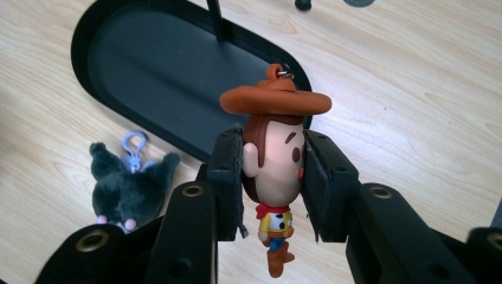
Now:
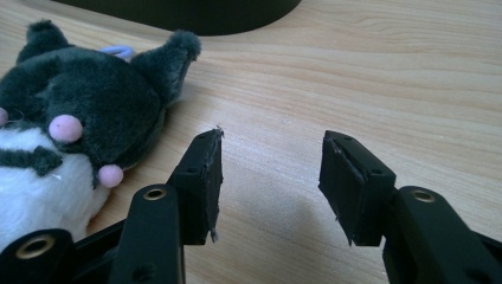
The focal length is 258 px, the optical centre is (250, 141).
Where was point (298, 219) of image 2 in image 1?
out of view
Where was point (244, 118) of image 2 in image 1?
[249, 242]
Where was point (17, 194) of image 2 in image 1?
out of view
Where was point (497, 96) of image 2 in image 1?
hidden
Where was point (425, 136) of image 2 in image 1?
[335, 267]
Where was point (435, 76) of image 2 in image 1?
hidden
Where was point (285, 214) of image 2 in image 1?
out of view
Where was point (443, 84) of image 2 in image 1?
hidden
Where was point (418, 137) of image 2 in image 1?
[332, 267]
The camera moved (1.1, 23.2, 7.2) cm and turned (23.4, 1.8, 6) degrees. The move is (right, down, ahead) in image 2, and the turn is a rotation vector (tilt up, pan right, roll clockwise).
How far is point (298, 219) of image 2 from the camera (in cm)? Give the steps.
In image 1: out of view, so can't triangulate
Depth by eye ≈ 11.7 cm
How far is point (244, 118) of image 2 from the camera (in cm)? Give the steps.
In image 1: (249, 242)
Lens distortion: small
Corrected for the turn = (249, 242) rotated by (-23.4, -1.8, -6) degrees = (260, 397)
Shift in y = 397 - 118 = 279 px
Pixels from centre = 397 - 141 = 256 px
Depth = (focal length × move down - pixels from centre × move ahead) / shift = (258 × 23.2 - 256 × 7.2) / 279 = (5985.6 - 1843.2) / 279 = 4142.4 / 279 = 14.8 cm
